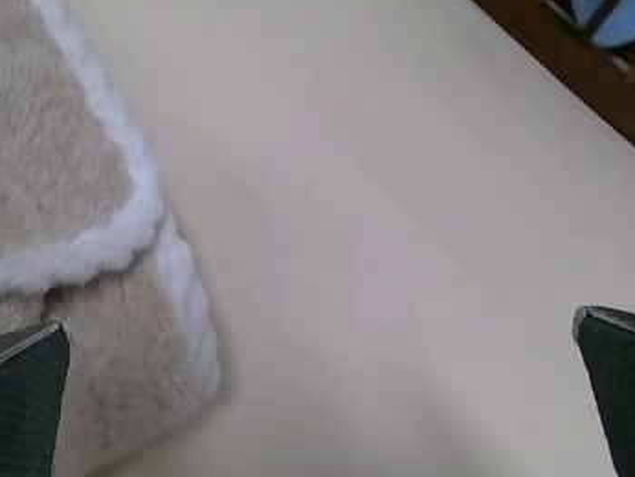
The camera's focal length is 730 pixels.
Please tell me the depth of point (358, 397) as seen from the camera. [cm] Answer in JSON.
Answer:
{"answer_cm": 19.7}
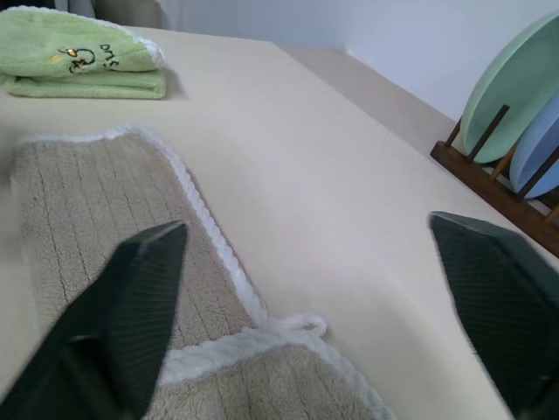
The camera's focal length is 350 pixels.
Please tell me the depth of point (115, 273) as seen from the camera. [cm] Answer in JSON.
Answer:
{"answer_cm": 6.6}
